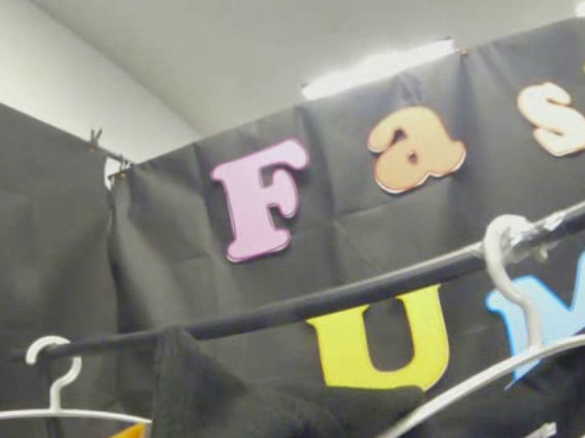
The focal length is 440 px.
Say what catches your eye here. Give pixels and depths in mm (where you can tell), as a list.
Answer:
- white hanger [535,355]
- black knit garment [234,417]
- black rail [385,282]: 276 mm

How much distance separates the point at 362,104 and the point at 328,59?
1.69 metres

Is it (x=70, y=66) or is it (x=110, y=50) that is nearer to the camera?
(x=70, y=66)

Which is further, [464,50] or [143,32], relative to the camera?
[143,32]

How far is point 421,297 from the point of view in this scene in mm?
893

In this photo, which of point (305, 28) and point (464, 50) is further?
point (305, 28)

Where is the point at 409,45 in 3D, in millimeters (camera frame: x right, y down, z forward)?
(850, -1260, 2588)

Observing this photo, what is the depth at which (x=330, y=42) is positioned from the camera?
2.52m

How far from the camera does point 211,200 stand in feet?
3.89

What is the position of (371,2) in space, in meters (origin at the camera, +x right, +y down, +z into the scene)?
(0.566, -1.425, 2.253)

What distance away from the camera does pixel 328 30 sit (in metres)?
2.43

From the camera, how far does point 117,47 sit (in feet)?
7.30

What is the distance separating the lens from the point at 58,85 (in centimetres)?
164.1

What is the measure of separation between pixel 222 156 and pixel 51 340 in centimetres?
93.5

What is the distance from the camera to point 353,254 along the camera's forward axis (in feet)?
3.30

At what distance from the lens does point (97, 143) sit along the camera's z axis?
1364 millimetres

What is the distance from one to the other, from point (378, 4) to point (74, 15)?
179.0 cm

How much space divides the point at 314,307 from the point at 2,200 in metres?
0.95
